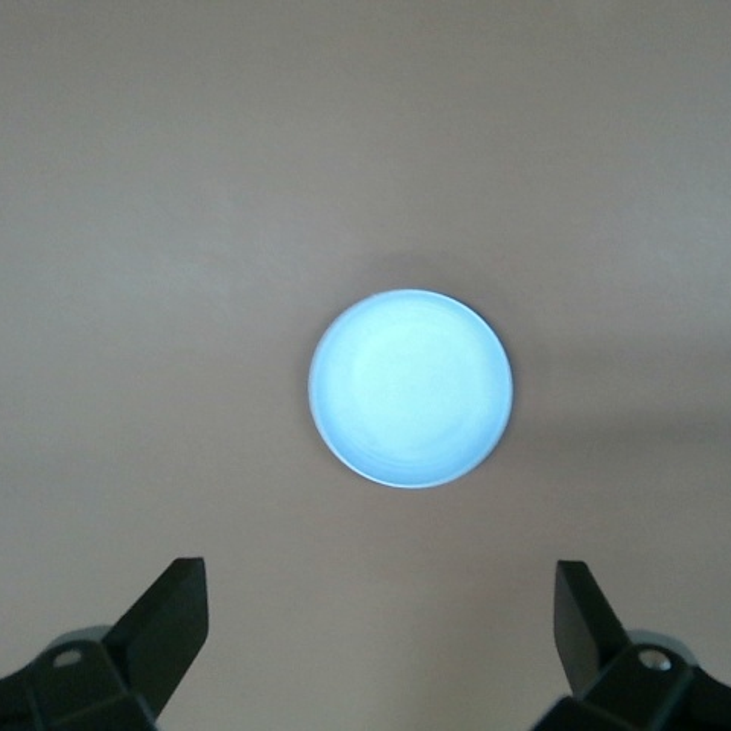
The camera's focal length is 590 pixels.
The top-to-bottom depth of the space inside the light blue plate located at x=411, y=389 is 15 mm.
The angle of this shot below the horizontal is 82 deg.
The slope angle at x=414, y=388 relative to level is 1 deg.
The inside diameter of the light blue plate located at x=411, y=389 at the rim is 188 mm.
